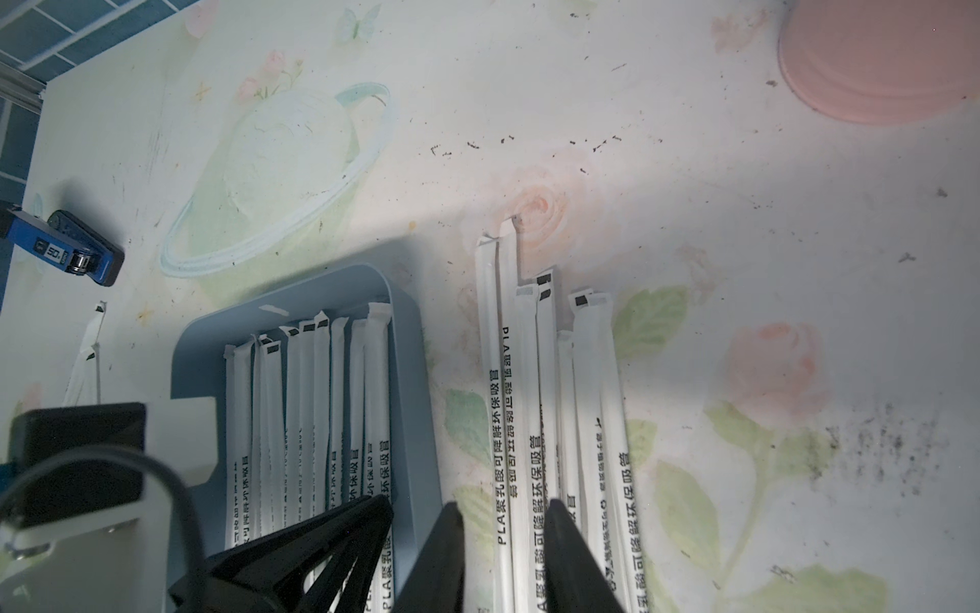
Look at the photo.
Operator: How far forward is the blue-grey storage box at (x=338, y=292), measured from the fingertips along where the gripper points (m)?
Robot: about 0.154 m
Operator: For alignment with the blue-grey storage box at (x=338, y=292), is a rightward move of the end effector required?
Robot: no
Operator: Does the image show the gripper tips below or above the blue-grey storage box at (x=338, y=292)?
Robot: below
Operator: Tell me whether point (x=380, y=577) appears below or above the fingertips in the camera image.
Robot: below
